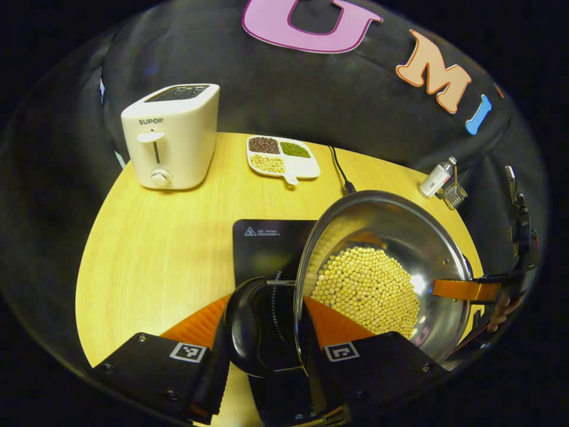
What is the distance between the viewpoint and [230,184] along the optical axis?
314mm

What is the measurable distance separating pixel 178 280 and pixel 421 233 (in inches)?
12.32

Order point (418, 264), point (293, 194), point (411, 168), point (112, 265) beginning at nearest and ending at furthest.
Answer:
point (112, 265)
point (418, 264)
point (293, 194)
point (411, 168)

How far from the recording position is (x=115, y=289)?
14.5cm

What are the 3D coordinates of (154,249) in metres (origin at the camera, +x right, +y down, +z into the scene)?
(-0.170, 0.055, 0.202)

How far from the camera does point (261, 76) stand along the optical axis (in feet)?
1.036

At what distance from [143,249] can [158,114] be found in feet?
0.638

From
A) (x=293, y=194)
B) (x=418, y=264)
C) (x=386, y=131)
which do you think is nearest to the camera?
(x=418, y=264)

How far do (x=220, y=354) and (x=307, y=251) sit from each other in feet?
0.295

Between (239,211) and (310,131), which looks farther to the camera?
(310,131)

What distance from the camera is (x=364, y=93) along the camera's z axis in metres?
0.353

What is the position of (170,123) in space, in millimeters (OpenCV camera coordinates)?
(-127, -119, 165)

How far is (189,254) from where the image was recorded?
214mm

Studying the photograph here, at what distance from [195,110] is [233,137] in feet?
0.850

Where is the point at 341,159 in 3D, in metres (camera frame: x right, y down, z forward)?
(0.156, -0.165, 0.476)

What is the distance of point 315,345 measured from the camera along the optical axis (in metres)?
0.067

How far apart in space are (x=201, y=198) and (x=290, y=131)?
0.327 meters

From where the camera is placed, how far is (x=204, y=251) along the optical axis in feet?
0.734

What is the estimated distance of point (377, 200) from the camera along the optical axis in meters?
0.184

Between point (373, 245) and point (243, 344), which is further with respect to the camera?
point (373, 245)

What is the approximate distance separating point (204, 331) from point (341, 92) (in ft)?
1.721

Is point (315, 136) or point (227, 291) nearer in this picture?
point (227, 291)

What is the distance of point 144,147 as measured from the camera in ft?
0.596
